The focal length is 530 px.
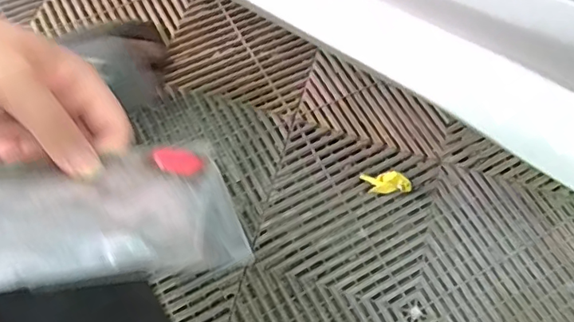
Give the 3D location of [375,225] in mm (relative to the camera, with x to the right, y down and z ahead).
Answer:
(110, 80, 669)

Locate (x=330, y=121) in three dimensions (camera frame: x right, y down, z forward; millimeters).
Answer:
(59, -53, 723)

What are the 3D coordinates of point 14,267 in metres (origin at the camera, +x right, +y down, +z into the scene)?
(-0.135, 0.053, 0.265)

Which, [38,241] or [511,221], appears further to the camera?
[511,221]

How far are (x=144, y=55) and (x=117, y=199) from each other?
39.7 cm

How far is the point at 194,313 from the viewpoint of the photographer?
0.62 metres

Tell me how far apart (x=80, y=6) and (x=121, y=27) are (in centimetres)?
21.4

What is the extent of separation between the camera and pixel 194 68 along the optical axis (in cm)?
75.7

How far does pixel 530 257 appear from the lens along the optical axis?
0.66 metres

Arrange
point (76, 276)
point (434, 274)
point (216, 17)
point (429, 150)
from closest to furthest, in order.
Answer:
point (76, 276), point (434, 274), point (429, 150), point (216, 17)

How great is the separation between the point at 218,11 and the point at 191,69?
0.11 m

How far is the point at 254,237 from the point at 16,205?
1.276 ft

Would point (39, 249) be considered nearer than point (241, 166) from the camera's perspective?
Yes

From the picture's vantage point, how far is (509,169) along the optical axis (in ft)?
2.32

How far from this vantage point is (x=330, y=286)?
25.03 inches

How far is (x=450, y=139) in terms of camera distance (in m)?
0.72

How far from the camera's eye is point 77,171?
12.05 inches

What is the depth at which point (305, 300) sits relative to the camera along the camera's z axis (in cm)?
62.8

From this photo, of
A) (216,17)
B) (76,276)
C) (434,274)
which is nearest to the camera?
(76,276)

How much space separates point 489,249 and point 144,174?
490 millimetres

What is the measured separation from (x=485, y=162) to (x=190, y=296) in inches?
16.38

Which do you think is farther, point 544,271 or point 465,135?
point 465,135

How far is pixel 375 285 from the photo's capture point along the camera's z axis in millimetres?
637
